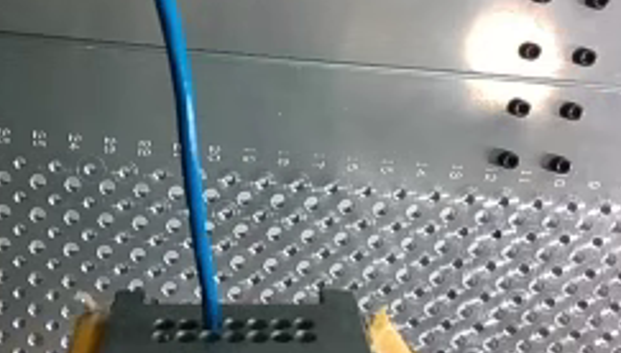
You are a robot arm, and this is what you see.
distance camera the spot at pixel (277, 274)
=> 46.0 cm.
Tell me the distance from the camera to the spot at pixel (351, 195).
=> 45.4 cm.
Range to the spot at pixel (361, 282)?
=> 46.8 cm.
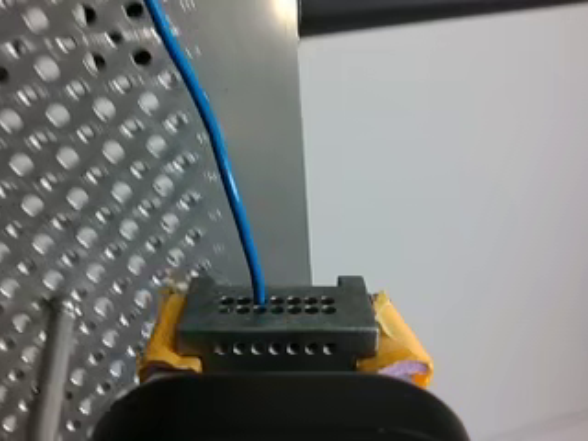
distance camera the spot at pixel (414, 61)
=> 91.4 cm.
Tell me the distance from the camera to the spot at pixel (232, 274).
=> 29.5 cm.
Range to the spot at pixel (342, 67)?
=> 85.2 cm.
